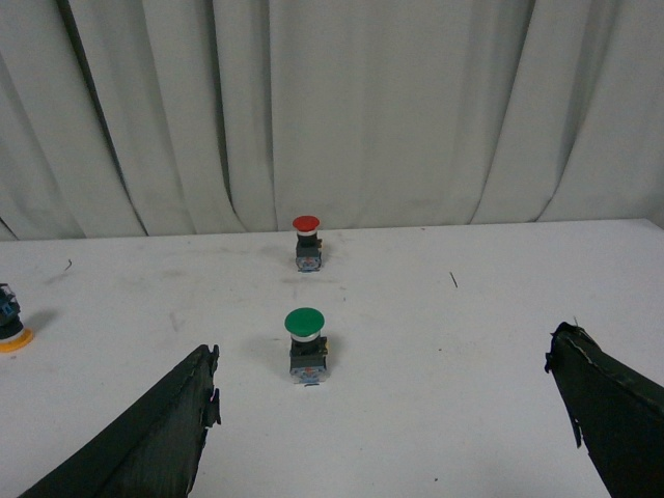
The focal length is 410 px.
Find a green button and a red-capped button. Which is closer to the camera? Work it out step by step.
Green button: pixel (303, 322), depth ≈ 39.5 cm
Red-capped button: pixel (305, 223), depth ≈ 57.6 cm
Depths: 39.5 < 57.6
Answer: green button
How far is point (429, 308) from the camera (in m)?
0.53
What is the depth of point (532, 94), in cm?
57.7
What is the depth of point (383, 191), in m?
0.67
